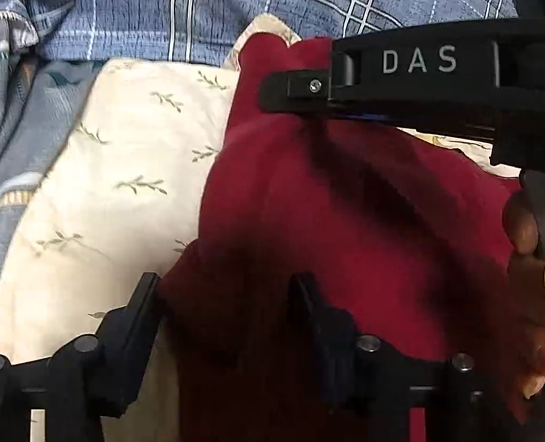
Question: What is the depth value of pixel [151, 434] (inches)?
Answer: ~3.6 in.

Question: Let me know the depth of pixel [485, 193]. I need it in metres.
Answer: ~0.221 m.

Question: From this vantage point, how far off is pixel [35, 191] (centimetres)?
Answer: ~13.3 cm.

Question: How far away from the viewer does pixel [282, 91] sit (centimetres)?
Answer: ~12.2 cm.

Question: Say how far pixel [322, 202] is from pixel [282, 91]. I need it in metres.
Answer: ~0.049 m.

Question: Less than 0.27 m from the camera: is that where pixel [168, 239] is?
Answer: Yes.

